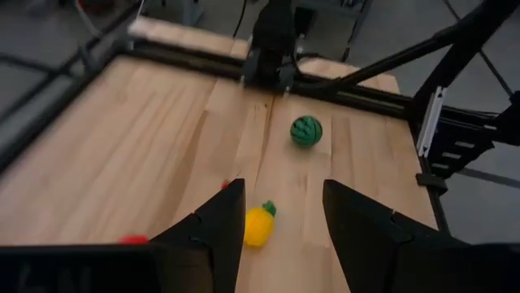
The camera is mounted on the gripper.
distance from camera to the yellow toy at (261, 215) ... 38 centimeters
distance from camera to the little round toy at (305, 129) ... 50 centimeters
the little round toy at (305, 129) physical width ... 6 centimeters
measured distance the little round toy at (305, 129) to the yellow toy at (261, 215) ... 19 centimeters
